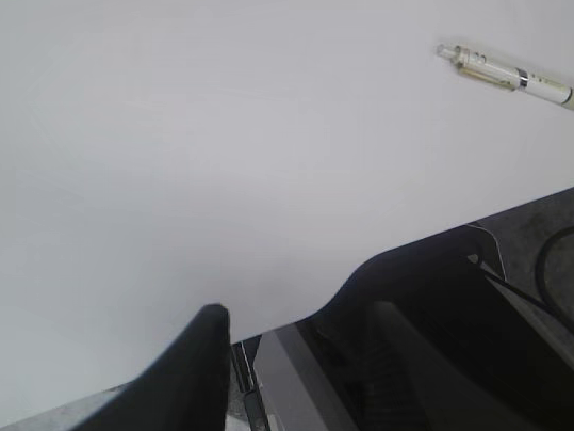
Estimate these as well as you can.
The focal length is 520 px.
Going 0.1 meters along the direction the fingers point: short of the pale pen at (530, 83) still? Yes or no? yes
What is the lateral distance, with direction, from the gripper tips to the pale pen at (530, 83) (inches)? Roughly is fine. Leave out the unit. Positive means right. 6
